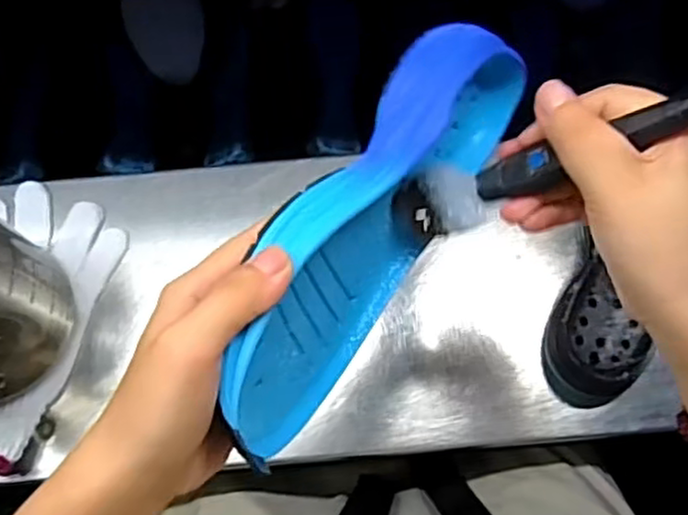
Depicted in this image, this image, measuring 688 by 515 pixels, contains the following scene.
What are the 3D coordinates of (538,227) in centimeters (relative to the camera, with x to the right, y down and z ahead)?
(8.6, -1.4, 31.1)

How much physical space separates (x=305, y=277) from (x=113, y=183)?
1.146 ft

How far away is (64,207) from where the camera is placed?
1.943 feet

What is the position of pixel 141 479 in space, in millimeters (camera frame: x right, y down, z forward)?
(-72, 79, 259)

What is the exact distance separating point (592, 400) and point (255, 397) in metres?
0.30

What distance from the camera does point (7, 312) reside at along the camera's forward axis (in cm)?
46.6

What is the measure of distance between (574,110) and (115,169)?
470 millimetres

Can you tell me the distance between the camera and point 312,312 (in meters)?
0.32

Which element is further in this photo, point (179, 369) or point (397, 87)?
point (397, 87)

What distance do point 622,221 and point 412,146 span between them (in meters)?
0.10

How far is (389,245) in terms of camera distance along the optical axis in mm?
355

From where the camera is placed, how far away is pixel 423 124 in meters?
0.32

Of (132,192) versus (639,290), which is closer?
(639,290)

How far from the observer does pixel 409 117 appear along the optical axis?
0.33 m

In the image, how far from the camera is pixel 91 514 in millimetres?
259

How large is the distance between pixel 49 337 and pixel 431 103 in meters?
0.35

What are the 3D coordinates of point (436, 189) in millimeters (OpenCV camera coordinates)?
(44, -33, 335)

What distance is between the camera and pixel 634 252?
0.27m

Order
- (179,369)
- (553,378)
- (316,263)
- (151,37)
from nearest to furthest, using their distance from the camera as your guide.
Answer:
(179,369)
(316,263)
(553,378)
(151,37)

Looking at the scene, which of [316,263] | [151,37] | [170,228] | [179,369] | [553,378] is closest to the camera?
[179,369]

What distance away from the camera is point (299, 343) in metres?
0.32

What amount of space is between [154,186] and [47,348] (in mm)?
152

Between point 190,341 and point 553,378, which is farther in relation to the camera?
point 553,378
